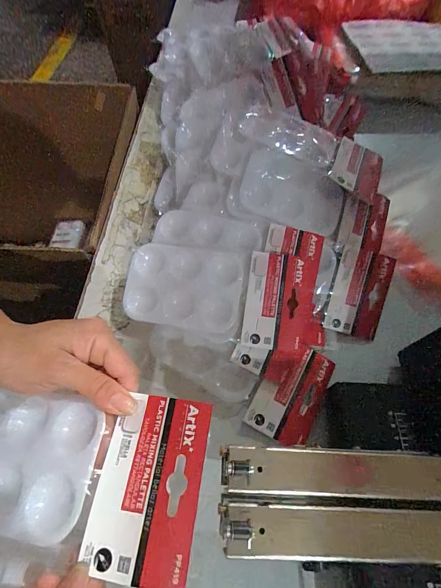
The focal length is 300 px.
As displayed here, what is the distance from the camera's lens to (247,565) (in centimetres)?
24.7

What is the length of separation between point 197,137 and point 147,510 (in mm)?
405

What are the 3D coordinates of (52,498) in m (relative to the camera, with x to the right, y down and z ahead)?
(-0.106, 0.128, 0.187)

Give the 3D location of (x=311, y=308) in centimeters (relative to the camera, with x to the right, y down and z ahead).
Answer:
(10.1, 1.7, 33.0)

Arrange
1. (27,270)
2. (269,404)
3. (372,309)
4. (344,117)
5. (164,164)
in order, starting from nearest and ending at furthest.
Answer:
(269,404), (372,309), (27,270), (164,164), (344,117)

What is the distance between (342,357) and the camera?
1.130 ft

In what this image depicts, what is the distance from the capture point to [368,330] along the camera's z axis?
0.35 meters

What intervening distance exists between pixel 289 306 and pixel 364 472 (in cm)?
16.0

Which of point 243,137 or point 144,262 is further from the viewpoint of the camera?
point 243,137

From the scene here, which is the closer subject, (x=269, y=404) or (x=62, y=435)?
(x=62, y=435)

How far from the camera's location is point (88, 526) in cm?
17.8

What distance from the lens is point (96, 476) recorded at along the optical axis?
19.0 centimetres

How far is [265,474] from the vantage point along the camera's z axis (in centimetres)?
18.5

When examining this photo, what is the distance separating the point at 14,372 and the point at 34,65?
2.038 feet

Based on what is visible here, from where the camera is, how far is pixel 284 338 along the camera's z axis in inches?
12.25

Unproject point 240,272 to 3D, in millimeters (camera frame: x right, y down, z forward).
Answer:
(21, -23, 313)

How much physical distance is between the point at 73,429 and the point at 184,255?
18.9 cm

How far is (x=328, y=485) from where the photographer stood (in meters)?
0.19

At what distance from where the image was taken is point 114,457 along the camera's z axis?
0.20 meters

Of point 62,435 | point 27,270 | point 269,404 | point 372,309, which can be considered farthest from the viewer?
point 27,270

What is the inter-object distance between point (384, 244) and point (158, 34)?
54.9 cm

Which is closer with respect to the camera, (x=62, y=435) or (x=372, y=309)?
(x=62, y=435)

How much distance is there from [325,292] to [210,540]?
0.26 metres
